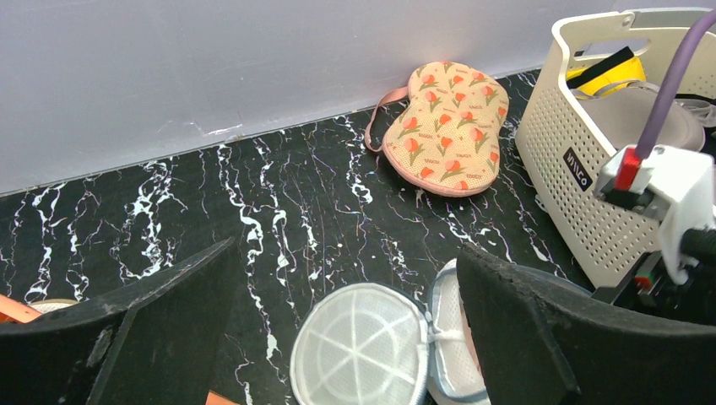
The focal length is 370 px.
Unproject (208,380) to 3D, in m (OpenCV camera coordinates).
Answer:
(-0.047, 0.057, 0.119)

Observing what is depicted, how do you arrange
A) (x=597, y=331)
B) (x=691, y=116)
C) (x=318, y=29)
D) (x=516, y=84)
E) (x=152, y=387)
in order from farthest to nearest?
(x=516, y=84) > (x=318, y=29) > (x=691, y=116) > (x=152, y=387) > (x=597, y=331)

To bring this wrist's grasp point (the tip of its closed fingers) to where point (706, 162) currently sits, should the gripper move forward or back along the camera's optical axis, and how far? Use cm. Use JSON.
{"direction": "forward", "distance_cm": 5.2}

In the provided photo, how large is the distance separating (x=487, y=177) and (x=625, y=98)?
0.652 feet

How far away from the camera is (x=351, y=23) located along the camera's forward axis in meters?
0.57

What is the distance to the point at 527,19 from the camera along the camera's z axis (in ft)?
2.23

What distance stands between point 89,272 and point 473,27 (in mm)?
723

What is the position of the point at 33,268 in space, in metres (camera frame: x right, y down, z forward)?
(-0.425, 0.084, 0.482)

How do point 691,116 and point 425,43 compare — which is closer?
point 691,116

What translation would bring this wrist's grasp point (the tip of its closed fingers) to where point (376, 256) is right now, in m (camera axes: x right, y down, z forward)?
(0.035, 0.049, 0.344)

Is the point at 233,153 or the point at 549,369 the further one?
the point at 233,153

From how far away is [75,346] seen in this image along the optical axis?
0.06 m

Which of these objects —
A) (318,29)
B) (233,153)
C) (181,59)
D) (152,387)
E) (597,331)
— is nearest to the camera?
(597,331)

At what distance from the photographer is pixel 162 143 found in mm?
607

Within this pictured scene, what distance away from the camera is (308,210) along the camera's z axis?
0.54m

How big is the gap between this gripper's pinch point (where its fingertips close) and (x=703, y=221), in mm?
214

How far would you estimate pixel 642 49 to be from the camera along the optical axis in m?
0.54

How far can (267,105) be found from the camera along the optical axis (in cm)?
62.8

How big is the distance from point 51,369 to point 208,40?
1.818 ft

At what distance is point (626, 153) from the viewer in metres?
0.22

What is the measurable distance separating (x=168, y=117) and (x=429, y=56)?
465mm

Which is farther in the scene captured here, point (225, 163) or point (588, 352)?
point (225, 163)

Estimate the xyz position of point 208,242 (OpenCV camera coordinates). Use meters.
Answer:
(-0.198, 0.051, 0.507)

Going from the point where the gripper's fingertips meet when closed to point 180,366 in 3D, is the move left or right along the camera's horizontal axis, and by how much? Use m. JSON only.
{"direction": "left", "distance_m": 0.045}

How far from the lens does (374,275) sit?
0.48 m

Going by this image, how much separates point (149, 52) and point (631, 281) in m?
0.59

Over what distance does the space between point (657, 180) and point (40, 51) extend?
651mm
